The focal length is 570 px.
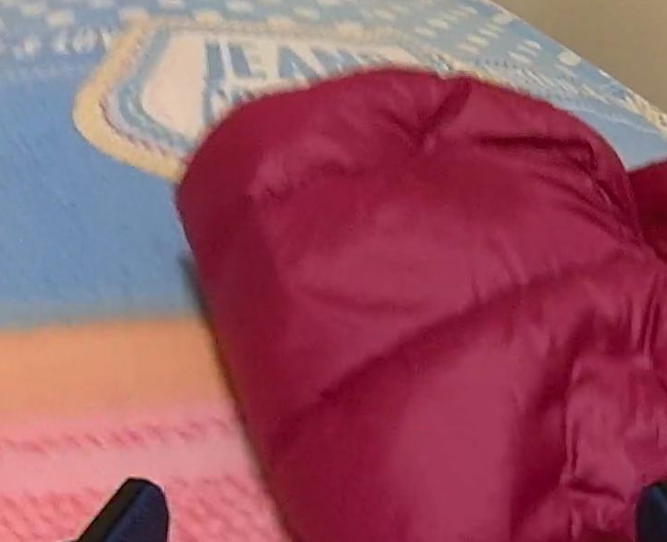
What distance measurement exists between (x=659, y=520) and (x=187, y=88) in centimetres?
34.8

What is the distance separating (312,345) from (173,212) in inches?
5.31

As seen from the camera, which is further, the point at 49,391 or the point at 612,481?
the point at 49,391

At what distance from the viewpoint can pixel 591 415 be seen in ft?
0.387

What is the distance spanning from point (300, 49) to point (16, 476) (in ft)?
1.329

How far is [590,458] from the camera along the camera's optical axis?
0.370ft

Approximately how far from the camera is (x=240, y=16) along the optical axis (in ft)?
1.635

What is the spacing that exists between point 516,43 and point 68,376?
2.216ft

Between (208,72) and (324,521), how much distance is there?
337mm

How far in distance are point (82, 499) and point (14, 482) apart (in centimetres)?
2.1

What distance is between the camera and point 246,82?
14.55 inches

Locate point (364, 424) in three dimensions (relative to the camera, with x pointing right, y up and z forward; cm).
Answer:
(0.6, -3.2, 11.5)

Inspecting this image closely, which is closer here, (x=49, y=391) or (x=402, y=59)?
(x=49, y=391)

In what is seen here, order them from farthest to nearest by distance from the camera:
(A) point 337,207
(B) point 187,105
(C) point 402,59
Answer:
(C) point 402,59
(B) point 187,105
(A) point 337,207

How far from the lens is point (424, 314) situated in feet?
0.425

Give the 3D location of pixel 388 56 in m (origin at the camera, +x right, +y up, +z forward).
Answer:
(0.046, 0.193, 0.479)

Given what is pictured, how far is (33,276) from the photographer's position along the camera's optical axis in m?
0.194

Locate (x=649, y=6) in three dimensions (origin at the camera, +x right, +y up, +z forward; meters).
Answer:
(0.787, 0.710, 1.180)

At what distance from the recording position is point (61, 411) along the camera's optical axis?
0.501ft

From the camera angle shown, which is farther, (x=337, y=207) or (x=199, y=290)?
(x=199, y=290)

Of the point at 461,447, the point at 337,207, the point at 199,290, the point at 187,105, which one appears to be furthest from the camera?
the point at 187,105

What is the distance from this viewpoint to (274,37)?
46.4cm

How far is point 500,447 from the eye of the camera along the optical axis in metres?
0.107
